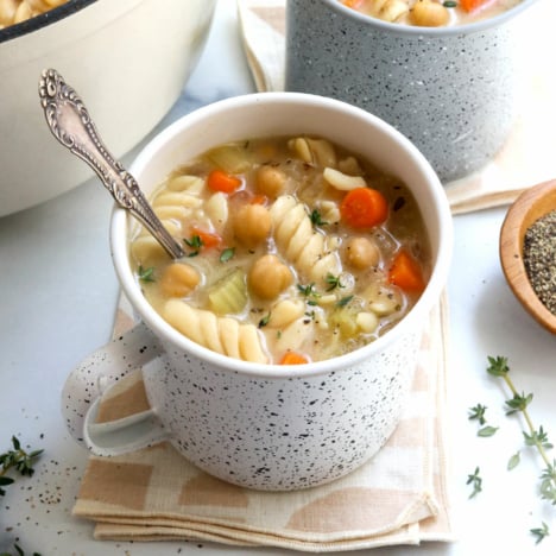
> Hey, which is nearer the camera, the carrot slice at 364,208 or pixel 2,238?
carrot slice at 364,208
> I need to know: is pixel 510,149 over 29 cm from the camera? (Y/N)
Y
> Depth reading at the rotini pasta at 215,332 (centimeters)? A rough figure will do.
45
> Work out how far the white speckled mug at 241,392 is from the camera's viewpoint. I need it in centimeters. A rough figure will do.
44
> How far apart, point to point, are the beige plaid napkin at 280,516 and the rotini pasta at 215,332 (centimeters)? A rough figure will do.
7
> Looking at this photo, what's the depth of the chickpea at 269,277 (centimeters)? A rough figure will do.
46
> Can you tell if the beige plaid napkin at 280,516 is more than 30 cm away from the camera? (Y/N)
Y
